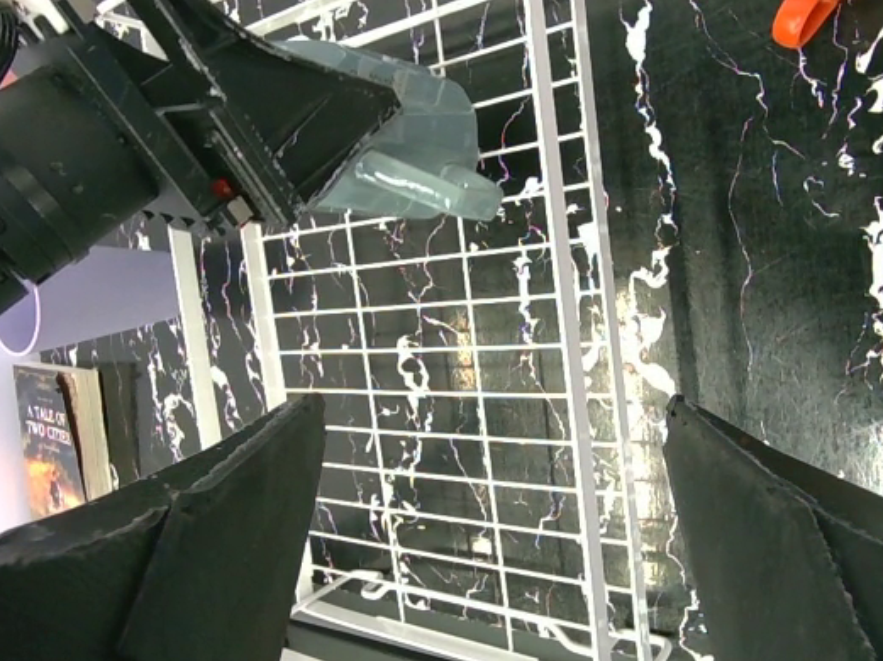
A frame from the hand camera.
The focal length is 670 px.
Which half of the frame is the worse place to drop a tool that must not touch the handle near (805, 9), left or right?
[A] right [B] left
[A]

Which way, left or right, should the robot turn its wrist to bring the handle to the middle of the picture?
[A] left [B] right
[B]

